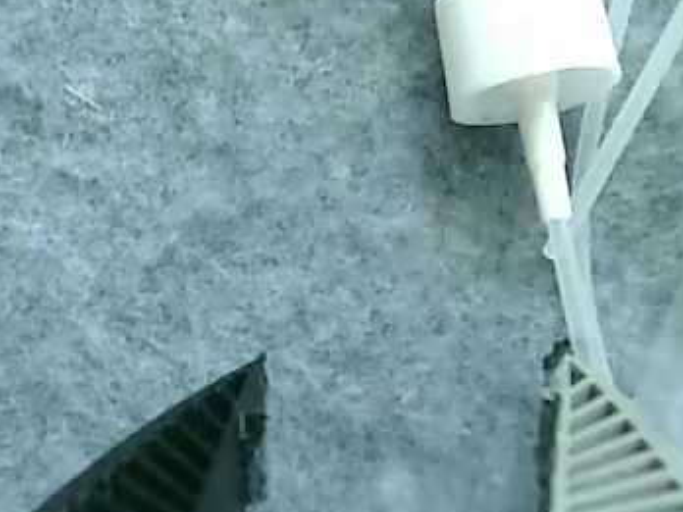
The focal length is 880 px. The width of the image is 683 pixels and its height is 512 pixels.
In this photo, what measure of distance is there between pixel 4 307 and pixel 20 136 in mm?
27

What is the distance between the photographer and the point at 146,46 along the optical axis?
0.138 metres

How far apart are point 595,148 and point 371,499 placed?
0.064 m

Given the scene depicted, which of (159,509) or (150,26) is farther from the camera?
(150,26)

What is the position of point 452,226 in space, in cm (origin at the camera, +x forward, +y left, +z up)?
(13.7, -1.7, 0.5)

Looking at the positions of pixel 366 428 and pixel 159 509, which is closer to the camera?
pixel 159 509

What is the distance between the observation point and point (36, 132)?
136mm

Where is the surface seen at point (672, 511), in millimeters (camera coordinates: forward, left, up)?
(95, -35, -27)

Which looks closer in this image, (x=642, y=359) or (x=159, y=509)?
(x=159, y=509)

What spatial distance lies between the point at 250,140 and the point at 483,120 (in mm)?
36

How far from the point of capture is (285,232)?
0.447 feet

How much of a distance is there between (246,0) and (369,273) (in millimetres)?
47

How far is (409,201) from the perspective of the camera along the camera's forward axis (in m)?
0.137

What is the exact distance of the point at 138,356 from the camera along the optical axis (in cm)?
13.5

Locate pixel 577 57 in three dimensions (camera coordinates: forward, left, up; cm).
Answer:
(11.9, -3.1, 2.6)

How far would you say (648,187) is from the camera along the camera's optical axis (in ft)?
0.452

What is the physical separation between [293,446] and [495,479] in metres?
0.031

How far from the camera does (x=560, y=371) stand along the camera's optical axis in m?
0.124

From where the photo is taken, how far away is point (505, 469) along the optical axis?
135 millimetres

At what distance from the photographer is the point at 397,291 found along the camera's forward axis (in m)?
0.136

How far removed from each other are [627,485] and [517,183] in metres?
0.053
